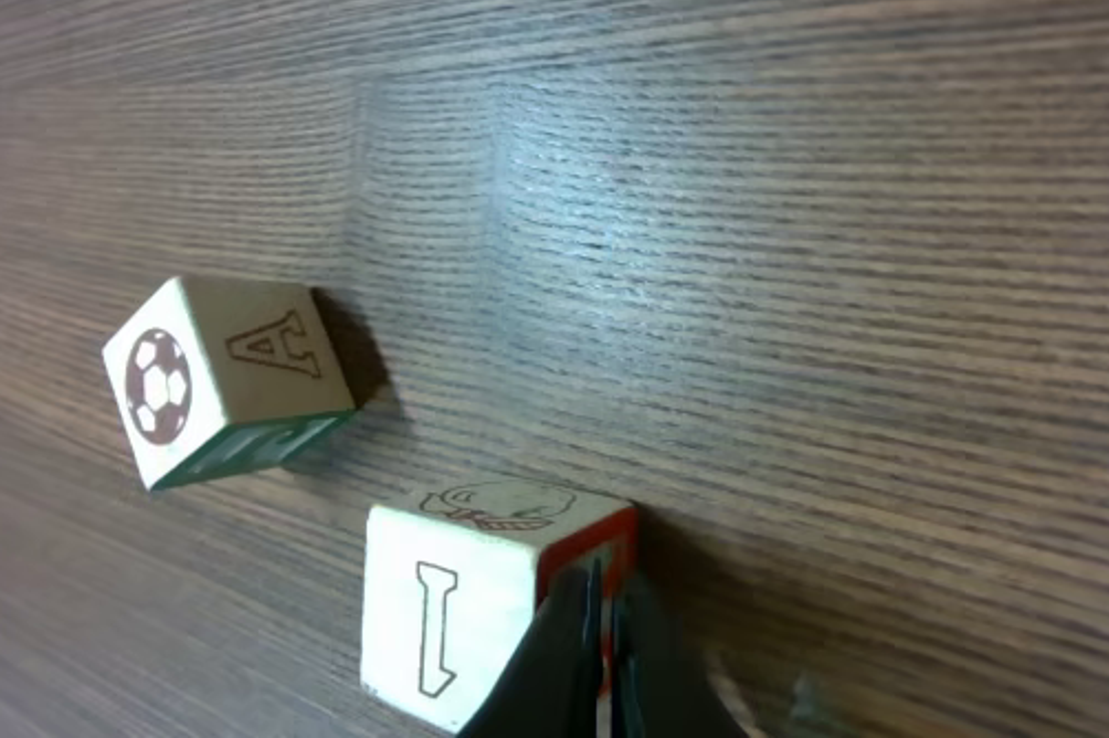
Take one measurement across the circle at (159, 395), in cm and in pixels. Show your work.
Physical size ~ 2.1 cm
Edge pixels: (159, 328), (159, 445)
Apparent size = 445 - 328 = 117 px
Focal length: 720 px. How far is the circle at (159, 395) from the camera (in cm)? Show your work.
Distance from the camera = focal length * physical size / apparent size = 720 * 2.1 / 117 = 12.9 cm
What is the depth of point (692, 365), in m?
0.114
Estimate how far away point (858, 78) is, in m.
0.102
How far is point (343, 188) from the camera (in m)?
0.151
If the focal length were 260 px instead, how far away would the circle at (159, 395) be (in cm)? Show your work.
Distance from the camera = focal length * physical size / apparent size = 260 * 2.1 / 117 = 4.7 cm
